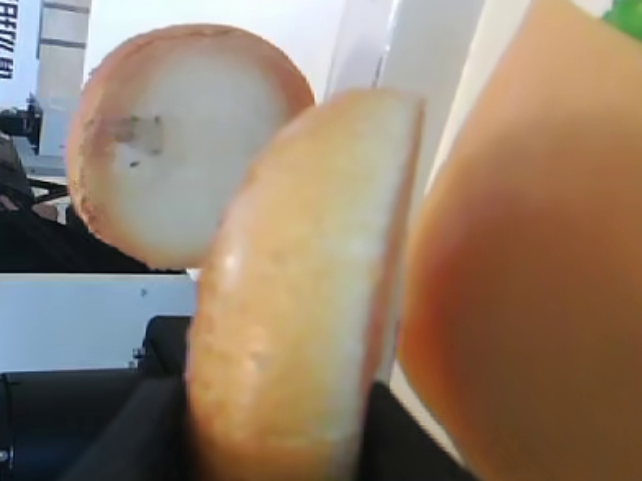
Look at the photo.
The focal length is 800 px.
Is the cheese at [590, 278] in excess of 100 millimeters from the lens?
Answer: yes
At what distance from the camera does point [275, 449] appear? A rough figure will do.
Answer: 95 millimeters
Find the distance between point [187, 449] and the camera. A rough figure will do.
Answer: 108 millimeters
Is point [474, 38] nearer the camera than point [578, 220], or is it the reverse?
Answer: point [578, 220]
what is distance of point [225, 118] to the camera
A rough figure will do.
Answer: 287 millimeters
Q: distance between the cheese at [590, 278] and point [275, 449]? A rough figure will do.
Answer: 71 millimeters
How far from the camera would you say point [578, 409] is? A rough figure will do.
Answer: 142 millimeters
